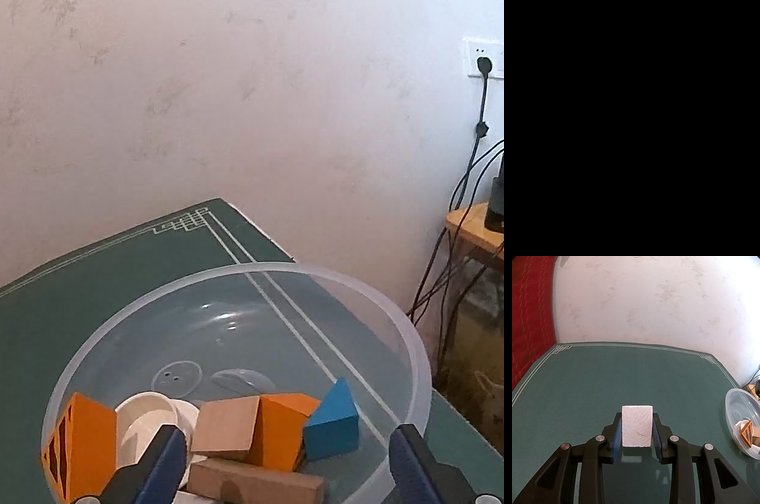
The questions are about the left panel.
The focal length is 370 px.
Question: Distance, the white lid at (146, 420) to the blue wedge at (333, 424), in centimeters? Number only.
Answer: 10.4

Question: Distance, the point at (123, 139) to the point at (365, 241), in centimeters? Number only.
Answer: 46.3

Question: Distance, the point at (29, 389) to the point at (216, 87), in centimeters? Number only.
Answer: 46.6

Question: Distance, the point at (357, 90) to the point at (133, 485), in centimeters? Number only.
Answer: 64.5

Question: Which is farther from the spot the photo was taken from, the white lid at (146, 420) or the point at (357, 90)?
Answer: point at (357, 90)

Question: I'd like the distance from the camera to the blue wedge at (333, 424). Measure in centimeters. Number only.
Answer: 15.4

